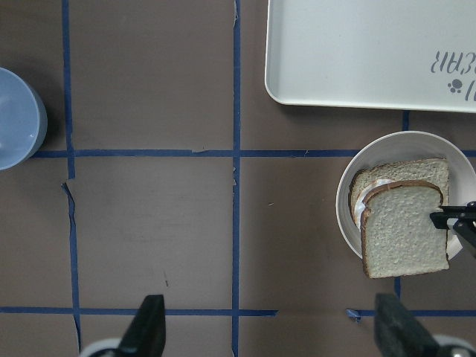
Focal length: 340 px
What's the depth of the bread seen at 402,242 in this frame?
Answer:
About 459 mm from the camera.
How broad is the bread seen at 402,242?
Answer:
Roughly 94 mm.
